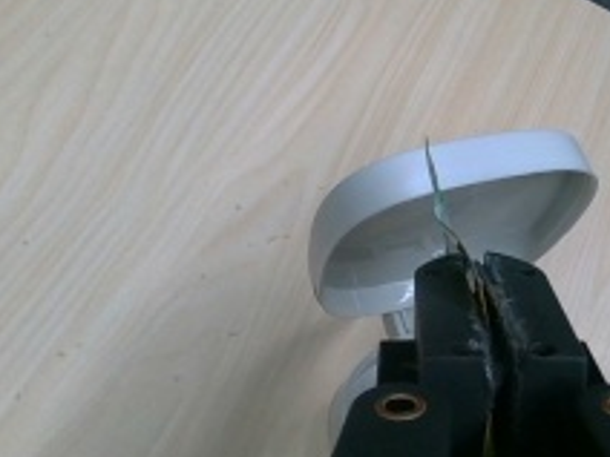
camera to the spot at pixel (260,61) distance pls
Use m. 0.363 m
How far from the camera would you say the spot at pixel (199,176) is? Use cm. 33.2 cm
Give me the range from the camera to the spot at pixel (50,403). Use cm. 28.4 cm
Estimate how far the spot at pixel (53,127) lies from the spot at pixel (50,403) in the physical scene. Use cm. 13.7 cm
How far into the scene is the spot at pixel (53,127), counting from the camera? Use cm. 33.9 cm
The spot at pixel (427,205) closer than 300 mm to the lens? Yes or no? Yes
